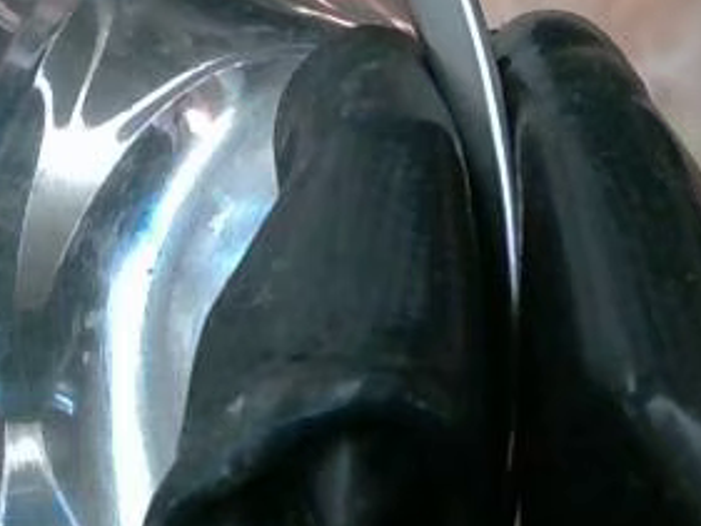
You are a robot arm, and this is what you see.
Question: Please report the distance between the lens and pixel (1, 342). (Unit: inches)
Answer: 7.5 inches.

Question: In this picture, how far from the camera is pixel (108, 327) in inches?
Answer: 7.2 inches.

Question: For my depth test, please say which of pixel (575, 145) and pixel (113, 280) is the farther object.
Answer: Pixel (113, 280).

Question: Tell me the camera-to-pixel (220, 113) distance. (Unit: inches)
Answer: 6.7 inches.

